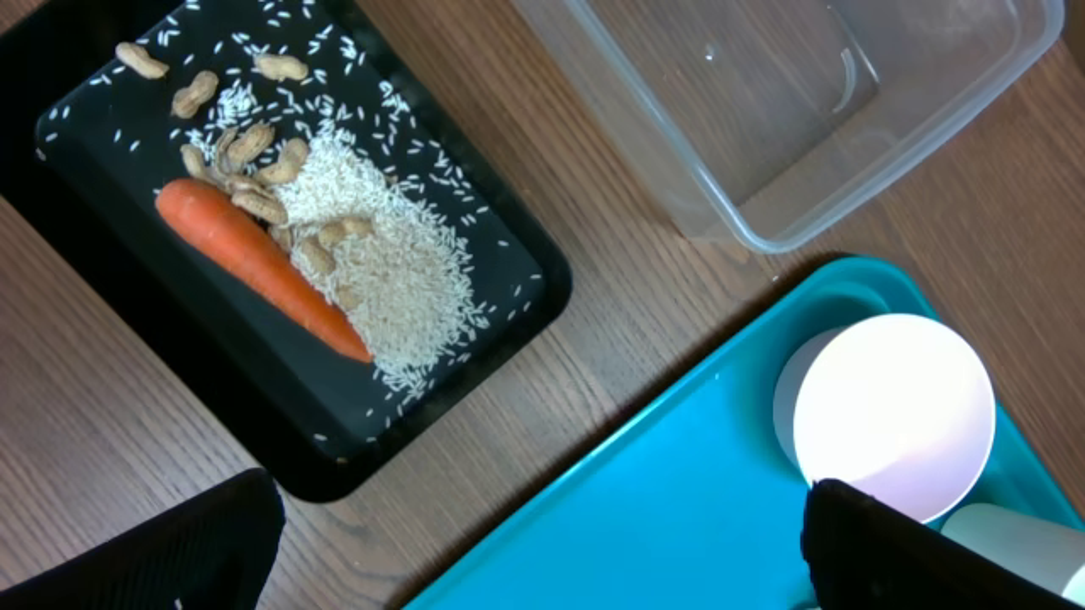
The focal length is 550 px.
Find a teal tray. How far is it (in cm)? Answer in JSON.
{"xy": [662, 527], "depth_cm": 33.7}
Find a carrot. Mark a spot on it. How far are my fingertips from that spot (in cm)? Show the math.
Where the fingertips would meet: pixel (539, 500), depth: about 9.5 cm
Carrot: pixel (212, 226), depth: about 27.9 cm
Ahead = object depth - fingertip depth = 27.9 - 9.5 = 18.4 cm
Right of the fingertips: about -16.9 cm
Down from the fingertips: about -7.4 cm
Total distance = sqrt(ahead^2 + right^2 + down^2) = sqrt(18.4^2 + (-16.9)^2 + (-7.4)^2) = 26.1 cm
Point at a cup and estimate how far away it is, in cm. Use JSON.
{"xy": [884, 399], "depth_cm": 33.2}
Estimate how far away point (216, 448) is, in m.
0.312
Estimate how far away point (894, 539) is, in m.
0.073
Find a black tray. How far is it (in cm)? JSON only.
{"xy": [182, 314], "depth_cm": 30.1}
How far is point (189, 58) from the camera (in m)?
0.296
